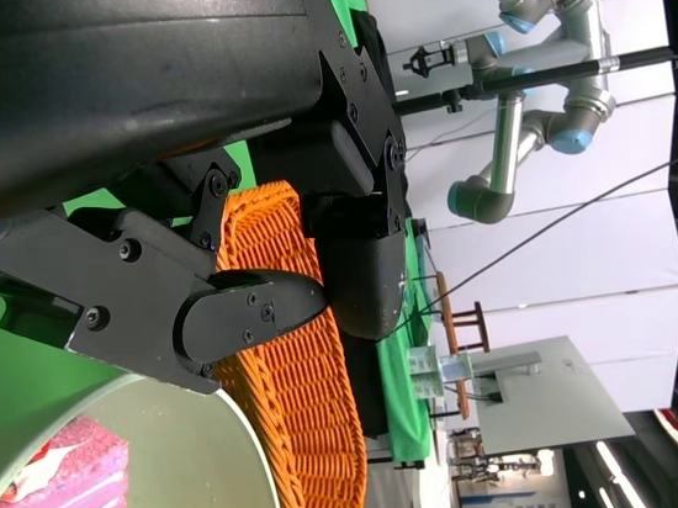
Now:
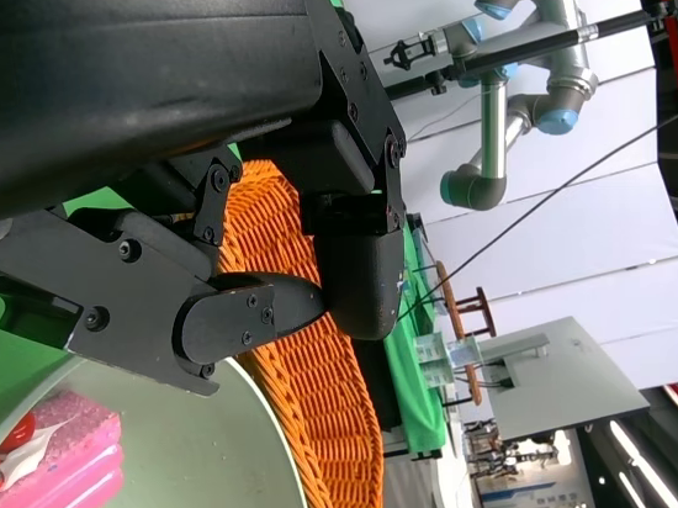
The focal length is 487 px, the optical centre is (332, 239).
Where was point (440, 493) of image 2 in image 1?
[420, 504]
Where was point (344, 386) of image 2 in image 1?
[334, 404]
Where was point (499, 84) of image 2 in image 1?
[516, 100]
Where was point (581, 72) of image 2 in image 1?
[599, 93]
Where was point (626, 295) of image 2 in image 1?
[623, 318]
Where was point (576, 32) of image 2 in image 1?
[597, 63]
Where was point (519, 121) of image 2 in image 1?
[533, 137]
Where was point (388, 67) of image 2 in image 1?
[407, 72]
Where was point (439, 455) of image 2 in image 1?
[422, 466]
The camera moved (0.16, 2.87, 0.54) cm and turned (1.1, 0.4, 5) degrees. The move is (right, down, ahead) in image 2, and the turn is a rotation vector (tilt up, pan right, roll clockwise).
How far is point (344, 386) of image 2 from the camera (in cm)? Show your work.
In image 1: (334, 404)
Lens distortion: small
Corrected for the turn = (334, 404) rotated by (-1.1, -0.4, -5) degrees = (345, 414)
Shift in y = 414 - 386 = 28 px
Pixels from centre = 414 - 239 = 175 px
Depth = (focal length * move down - pixels from centre * move ahead) / shift = (487 * 2.87 - 175 * 0.54) / 28 = (1397.69 - 94.5) / 28 = 1303.19 / 28 = 46.5 cm
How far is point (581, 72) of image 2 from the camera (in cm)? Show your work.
In image 1: (599, 93)
Lens distortion: small
Corrected for the turn = (599, 93) rotated by (-1.1, -0.4, -5) degrees = (580, 81)
Shift in y = 81 - 72 = 9 px, too small to triangulate
Depth by eye: about 147.4 cm
